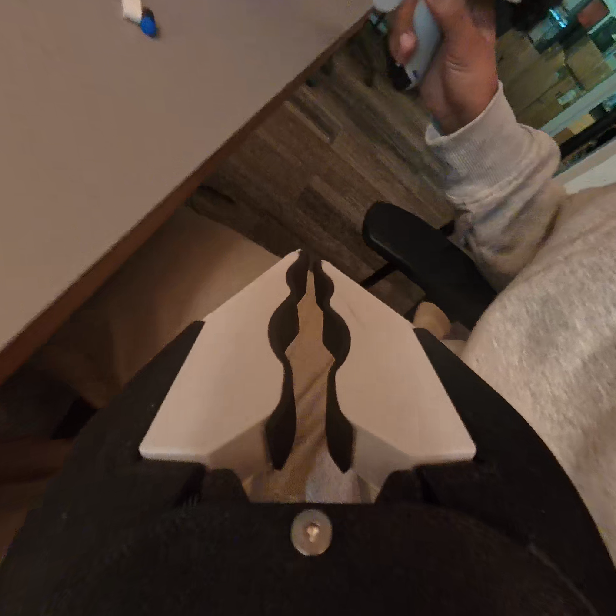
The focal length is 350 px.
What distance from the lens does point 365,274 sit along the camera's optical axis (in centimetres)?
136.8

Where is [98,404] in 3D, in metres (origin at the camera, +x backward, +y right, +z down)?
(-0.243, -0.141, 0.064)

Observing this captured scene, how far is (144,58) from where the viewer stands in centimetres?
18.3

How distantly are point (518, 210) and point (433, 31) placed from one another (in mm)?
176

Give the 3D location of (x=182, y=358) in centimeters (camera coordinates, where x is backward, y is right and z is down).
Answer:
(-8.6, -3.0, 1.2)

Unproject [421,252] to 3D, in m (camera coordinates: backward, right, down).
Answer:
(-0.391, 0.129, -0.064)

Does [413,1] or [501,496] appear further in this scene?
[413,1]

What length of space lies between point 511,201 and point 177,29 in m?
0.308

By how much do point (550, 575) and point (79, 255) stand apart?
0.150 meters

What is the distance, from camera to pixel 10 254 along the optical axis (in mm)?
116

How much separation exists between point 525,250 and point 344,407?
1.194 ft

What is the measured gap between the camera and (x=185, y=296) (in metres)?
0.265

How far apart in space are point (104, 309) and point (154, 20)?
18.0 cm

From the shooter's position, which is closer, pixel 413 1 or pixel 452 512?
pixel 452 512

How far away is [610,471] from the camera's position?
163 mm

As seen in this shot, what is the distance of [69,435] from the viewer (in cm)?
23.1

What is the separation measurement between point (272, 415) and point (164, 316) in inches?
8.14

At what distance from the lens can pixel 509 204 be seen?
0.329m

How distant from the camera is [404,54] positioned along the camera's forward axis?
0.270 metres

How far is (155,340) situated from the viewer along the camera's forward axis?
0.823 feet
